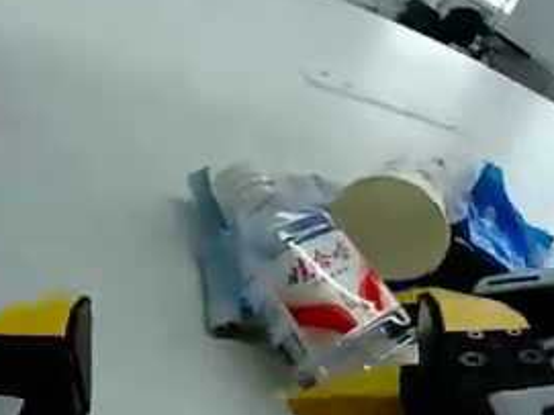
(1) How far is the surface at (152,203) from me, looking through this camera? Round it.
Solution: 26 cm
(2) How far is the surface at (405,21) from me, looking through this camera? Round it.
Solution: 260 cm
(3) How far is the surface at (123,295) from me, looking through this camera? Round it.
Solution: 20 cm
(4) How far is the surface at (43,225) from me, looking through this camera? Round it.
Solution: 21 cm
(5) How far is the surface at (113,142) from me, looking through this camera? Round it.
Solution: 28 cm
